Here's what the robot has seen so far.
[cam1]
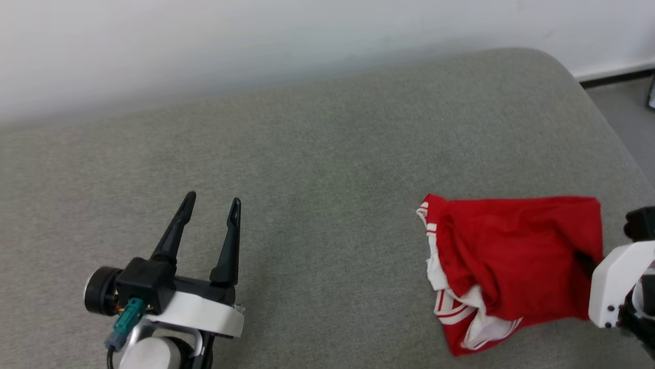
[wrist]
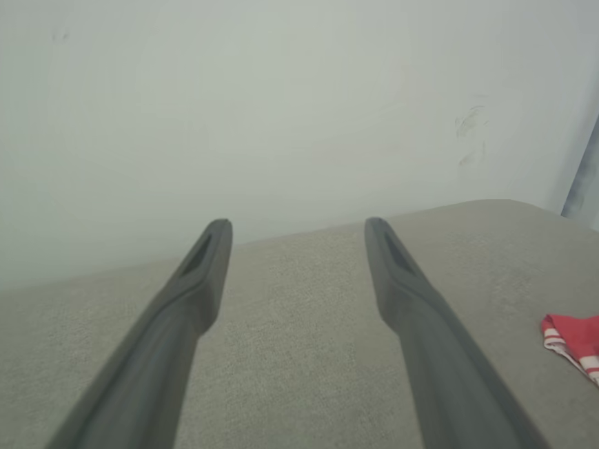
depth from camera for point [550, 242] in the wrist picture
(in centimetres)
Relative to the camera, point [550, 242] in the wrist picture sits at a depth of 45.5 cm.
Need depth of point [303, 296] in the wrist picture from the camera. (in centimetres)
Seen from the camera, point [303, 296] in the wrist picture lies at a depth of 34.6 cm.
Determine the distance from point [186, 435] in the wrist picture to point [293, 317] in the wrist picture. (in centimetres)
From point [186, 435] in the wrist picture to point [293, 317] in the wrist picture it is 12.7 cm.
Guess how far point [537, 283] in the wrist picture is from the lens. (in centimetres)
Relative to the camera, point [537, 283] in the wrist picture sits at a depth of 36.9 cm.
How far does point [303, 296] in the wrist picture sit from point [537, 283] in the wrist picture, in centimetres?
The direct distance between point [537, 283] in the wrist picture and point [303, 296] in the wrist picture works out to 26.1 cm.
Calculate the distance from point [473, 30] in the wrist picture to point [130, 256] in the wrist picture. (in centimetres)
The actual distance between point [473, 30] in the wrist picture and point [130, 256] in the wrist picture is close to 75.8 cm.
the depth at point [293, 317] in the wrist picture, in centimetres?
From the lens, point [293, 317] in the wrist picture is about 32.0 cm away.
